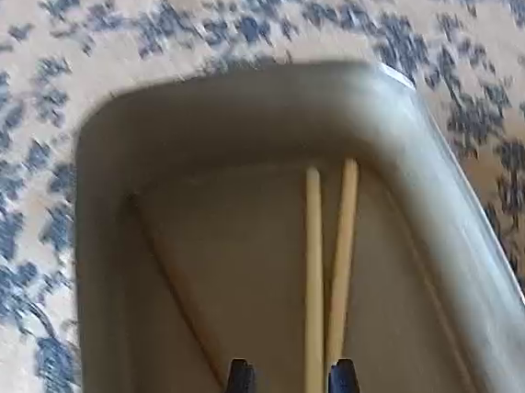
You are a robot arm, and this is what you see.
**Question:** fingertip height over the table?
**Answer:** 5.7cm

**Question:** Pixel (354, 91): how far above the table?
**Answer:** 4.3cm

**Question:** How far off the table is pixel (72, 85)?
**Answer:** 0.0cm

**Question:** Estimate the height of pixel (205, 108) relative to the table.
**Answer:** 3.9cm

